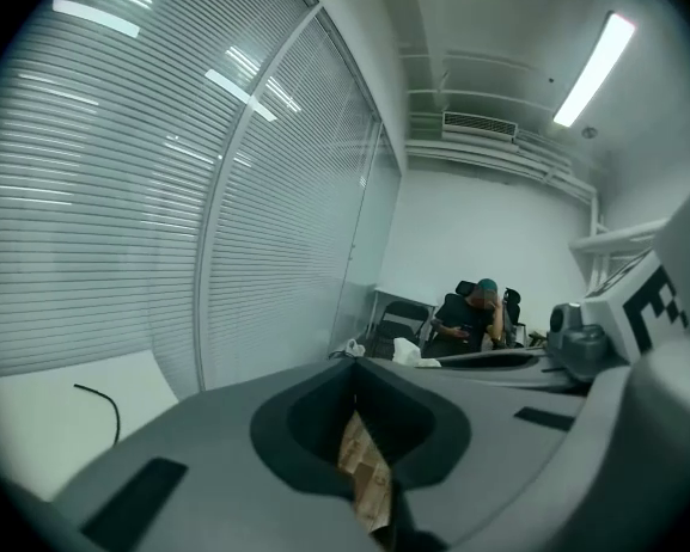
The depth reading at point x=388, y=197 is 1.86 m.
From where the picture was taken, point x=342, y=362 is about 0.10 m away.
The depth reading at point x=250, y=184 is 0.55 m.
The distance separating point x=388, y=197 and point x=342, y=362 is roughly 2.04 m.
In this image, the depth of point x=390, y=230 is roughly 2.26 m.
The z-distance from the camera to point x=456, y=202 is 1.96 m.
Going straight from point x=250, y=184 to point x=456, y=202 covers 2.34 m.
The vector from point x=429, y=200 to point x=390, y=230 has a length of 0.67 m.
